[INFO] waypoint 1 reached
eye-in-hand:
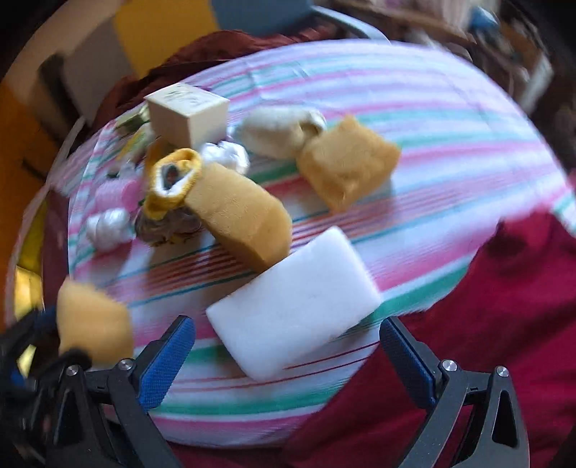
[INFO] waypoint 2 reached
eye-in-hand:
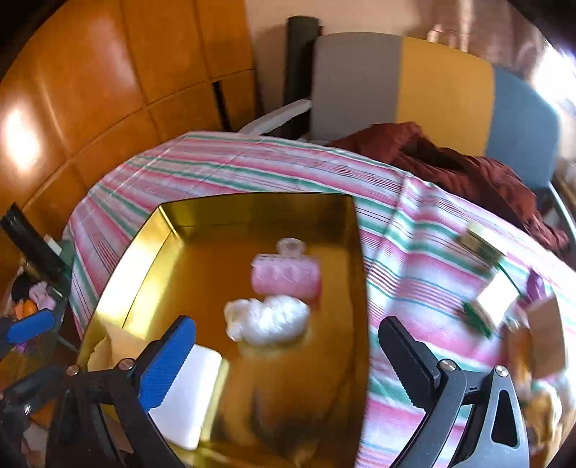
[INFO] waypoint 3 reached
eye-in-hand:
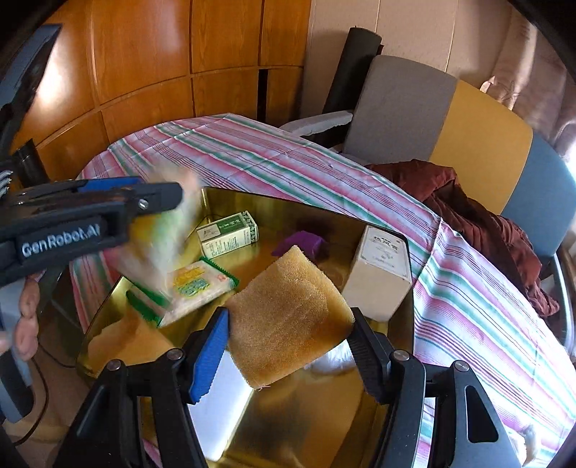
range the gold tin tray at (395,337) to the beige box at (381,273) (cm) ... 7
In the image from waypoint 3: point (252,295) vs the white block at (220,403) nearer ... point (252,295)
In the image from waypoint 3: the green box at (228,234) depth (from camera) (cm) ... 25
